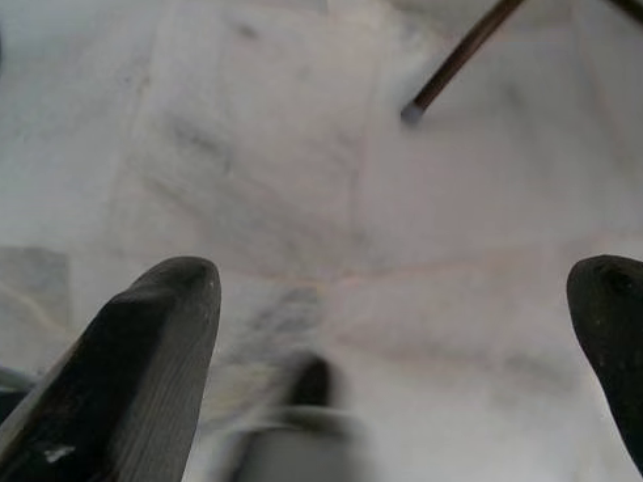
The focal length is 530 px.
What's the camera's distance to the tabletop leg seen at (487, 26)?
Maybe 632 millimetres.
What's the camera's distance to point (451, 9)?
Maybe 731 millimetres.
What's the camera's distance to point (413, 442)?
Maybe 665 millimetres.
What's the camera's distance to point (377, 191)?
Maybe 714 millimetres.
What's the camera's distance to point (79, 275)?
Maybe 704 millimetres.
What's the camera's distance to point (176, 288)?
Maybe 79 millimetres.
